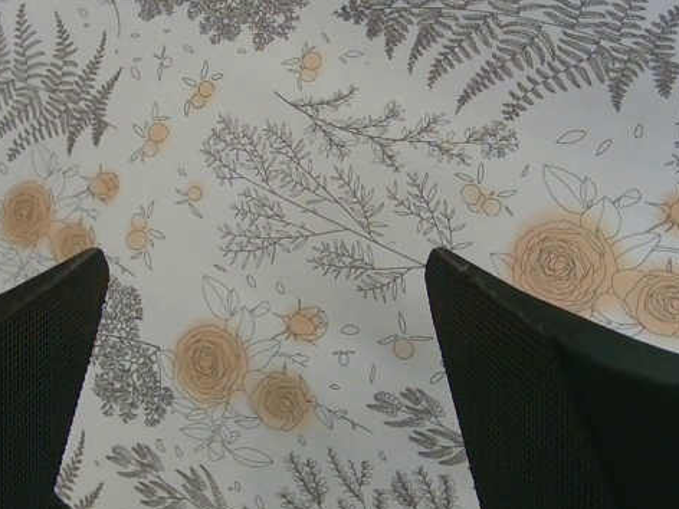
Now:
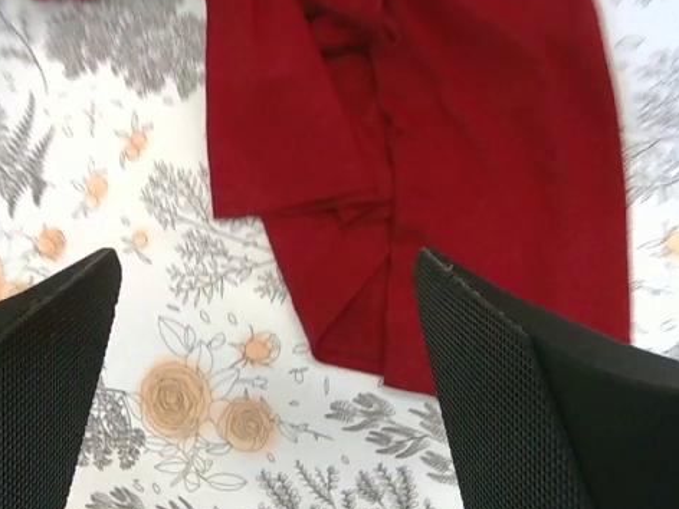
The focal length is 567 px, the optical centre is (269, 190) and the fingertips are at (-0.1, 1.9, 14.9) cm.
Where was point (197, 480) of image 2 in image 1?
[222, 451]
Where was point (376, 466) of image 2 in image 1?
[415, 469]
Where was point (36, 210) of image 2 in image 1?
[94, 150]
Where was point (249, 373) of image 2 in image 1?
[291, 347]
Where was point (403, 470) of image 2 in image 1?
[445, 479]
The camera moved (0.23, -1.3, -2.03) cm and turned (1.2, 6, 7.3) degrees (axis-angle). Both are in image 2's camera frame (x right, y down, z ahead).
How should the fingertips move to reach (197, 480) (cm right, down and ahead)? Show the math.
In image 1: (222, 451)
Lens distortion: small
With the camera's turn undone = (222, 451) rotated by (-1.2, -6, -7.3) degrees = (196, 476)
Parallax in y = 476 − 480 = -4 px, too small to triangulate
Estimated depth ≈ 29.2 cm
Right of the camera ≈ -3.7 cm
Down from the camera ≈ 15.1 cm
From the fingertips = (right, down, depth) − fingertips = (-3.7, 15.1, 29.2) − (-0.1, 1.9, 14.9) = (-3.6, 13.2, 14.3) cm
Between the fingers? no
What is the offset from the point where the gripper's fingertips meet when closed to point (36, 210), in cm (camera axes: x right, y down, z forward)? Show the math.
In image 1: (94, 150)
Lens distortion: small
With the camera's turn undone = (94, 150) rotated by (-1.2, -6, -7.3) degrees = (24, 188)
Parallax in y = 188 − 210 = -22 px
Pixels from centre = 188 − 190 = -2 px
Depth = (focal length × move down − pixels from centre × move ahead) / parallax = (567 × (-1.3) − (-2) × (-2.03)) / (-22) = (-737.1 − 4.06) / (-22) = -741.16 / (-22) = 33.7 cm
Right of the camera = (x − centre x) × depth / focal length = (36 − 269) × 33.7 / 567 = -13.8 cm
Down from the camera = (y − centre y) × depth / focal length = (210 − 190) × 33.7 / 567 = 1.2 cm
From the fingertips = (right, down, depth) − fingertips = (-13.8, 1.2, 33.7) − (-0.1, 1.9, 14.9) = (-13.7, -0.7, 18.8) cm
Between the fingers? no
